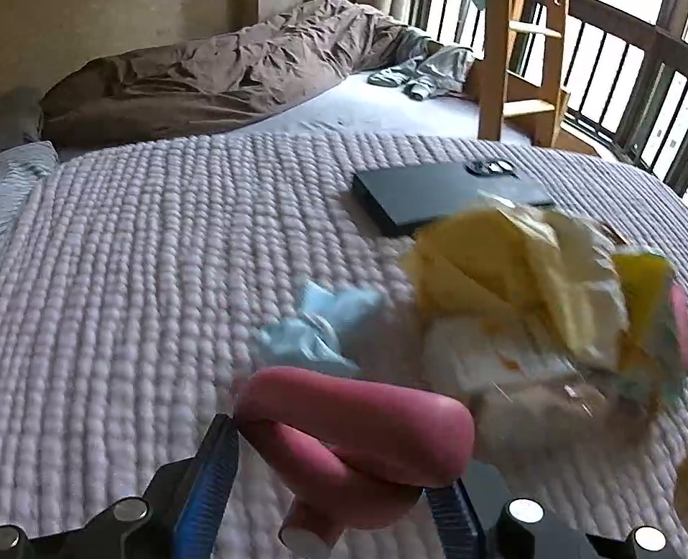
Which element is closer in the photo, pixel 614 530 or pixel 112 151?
pixel 614 530

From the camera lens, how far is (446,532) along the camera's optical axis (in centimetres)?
8.2

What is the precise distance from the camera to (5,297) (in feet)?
0.73

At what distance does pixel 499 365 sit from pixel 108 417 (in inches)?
6.84

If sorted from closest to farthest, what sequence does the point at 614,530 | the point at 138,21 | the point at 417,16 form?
1. the point at 614,530
2. the point at 138,21
3. the point at 417,16

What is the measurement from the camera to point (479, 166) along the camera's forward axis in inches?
14.14

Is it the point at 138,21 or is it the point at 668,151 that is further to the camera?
the point at 138,21

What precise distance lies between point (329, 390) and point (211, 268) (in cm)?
18.3

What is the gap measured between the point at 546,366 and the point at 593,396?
0.03 m

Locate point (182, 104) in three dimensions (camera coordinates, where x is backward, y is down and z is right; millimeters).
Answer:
(-1272, -571, -507)

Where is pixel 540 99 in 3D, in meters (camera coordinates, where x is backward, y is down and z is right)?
(-1.436, -0.681, 0.734)

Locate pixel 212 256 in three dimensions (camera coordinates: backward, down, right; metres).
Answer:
(-0.264, -0.015, -0.081)

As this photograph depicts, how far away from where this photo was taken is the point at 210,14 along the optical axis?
2.04 metres

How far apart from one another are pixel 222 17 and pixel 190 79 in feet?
3.35

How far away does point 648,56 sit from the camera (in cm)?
144.6

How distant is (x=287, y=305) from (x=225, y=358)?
0.05m

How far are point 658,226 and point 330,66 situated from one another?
5.358 feet

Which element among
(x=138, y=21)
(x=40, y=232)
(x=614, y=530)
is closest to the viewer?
(x=614, y=530)

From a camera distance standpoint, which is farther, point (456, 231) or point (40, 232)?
point (40, 232)

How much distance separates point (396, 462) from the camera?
83 millimetres

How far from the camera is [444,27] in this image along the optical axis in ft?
7.47

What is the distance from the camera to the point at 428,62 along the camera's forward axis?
1679mm

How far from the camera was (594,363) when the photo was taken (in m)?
0.18
